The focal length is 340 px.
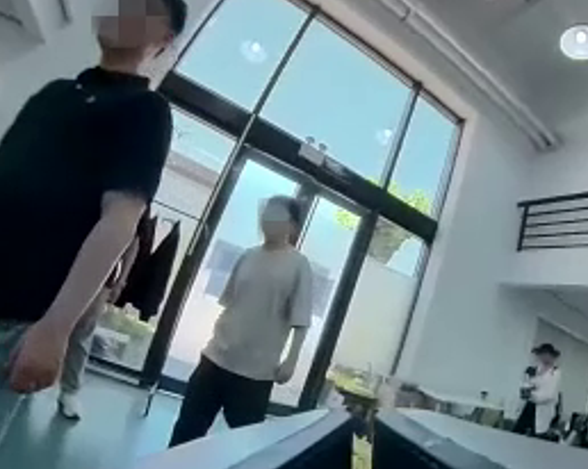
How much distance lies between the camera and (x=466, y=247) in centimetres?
400.5

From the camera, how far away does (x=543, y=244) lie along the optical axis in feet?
12.651

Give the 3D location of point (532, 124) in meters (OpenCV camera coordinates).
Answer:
(3.461, -1.711, 4.195)

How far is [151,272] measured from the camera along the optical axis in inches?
102.85

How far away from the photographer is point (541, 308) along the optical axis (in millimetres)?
4539

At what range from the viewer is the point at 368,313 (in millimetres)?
3805

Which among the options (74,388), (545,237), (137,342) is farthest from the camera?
(545,237)

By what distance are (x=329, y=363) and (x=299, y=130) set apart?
2523 mm

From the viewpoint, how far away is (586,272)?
3049 millimetres

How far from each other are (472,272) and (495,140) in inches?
79.86

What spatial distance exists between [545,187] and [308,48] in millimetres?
3810

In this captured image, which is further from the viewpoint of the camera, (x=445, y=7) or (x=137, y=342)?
(x=445, y=7)

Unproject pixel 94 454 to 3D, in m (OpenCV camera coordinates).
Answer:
(-1.136, 1.163, 1.624)

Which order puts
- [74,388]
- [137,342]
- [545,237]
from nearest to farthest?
[74,388] < [137,342] < [545,237]

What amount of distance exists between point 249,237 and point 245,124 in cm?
111.9

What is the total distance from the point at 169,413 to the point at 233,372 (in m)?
1.326

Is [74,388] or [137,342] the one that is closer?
[74,388]

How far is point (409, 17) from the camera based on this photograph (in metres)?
3.574

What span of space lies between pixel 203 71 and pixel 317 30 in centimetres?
151.5

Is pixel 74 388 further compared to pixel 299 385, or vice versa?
pixel 299 385

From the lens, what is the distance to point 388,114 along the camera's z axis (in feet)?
13.520

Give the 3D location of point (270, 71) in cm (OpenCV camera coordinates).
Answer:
(-29.9, -173.8, 355.3)

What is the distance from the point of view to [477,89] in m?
4.185
